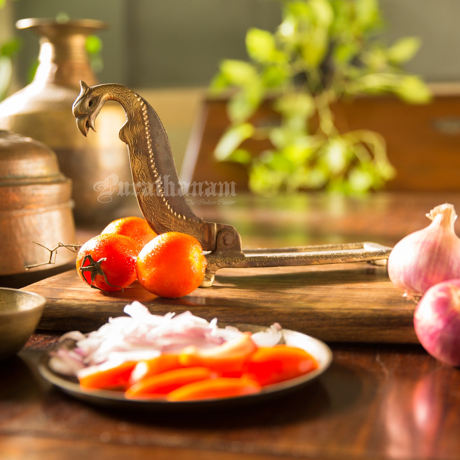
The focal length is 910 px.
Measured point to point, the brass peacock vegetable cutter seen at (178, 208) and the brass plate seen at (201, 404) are thirty centimetres apart.
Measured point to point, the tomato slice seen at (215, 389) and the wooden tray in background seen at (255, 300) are nineteen centimetres apart.
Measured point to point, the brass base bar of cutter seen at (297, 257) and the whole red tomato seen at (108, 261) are nineteen centimetres apart.
